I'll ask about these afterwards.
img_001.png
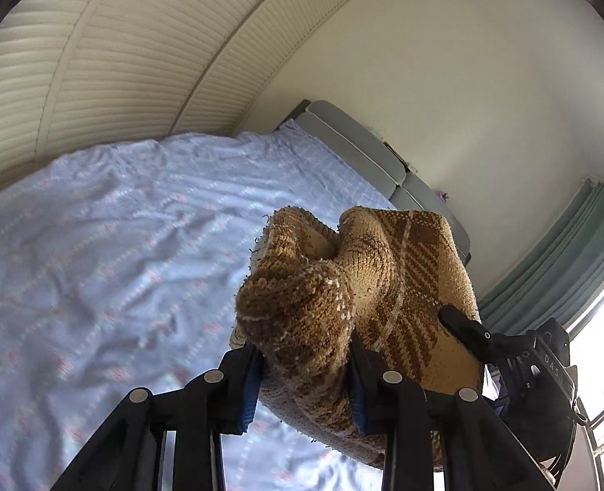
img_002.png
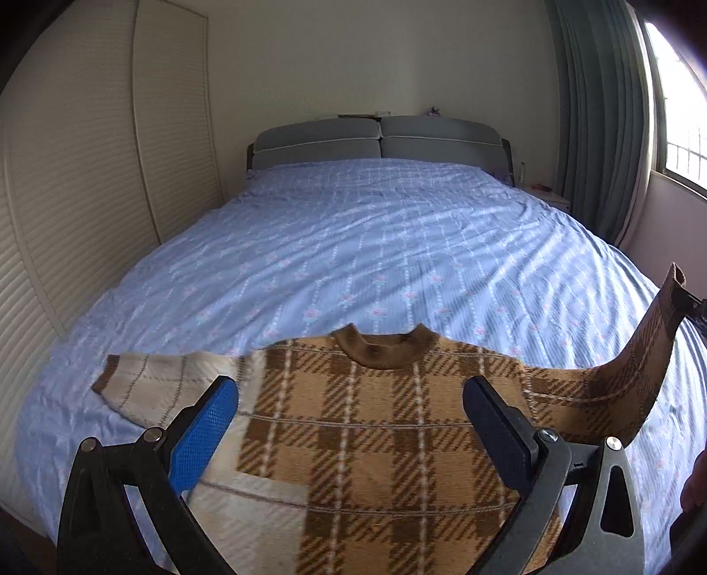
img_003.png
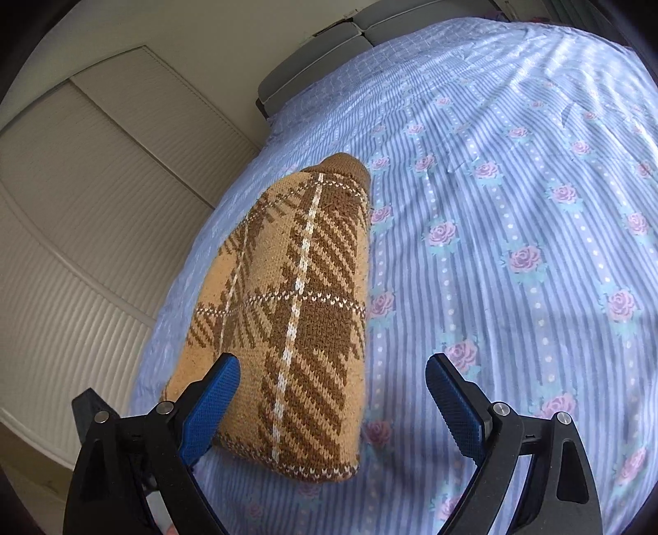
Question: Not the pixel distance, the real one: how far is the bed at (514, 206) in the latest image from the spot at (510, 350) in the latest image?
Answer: Approximately 99 mm

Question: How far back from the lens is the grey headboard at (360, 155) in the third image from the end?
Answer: Approximately 1781 mm

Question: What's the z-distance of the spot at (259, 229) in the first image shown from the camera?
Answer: Approximately 521 mm

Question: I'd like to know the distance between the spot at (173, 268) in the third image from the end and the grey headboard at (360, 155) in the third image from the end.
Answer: Approximately 1723 mm

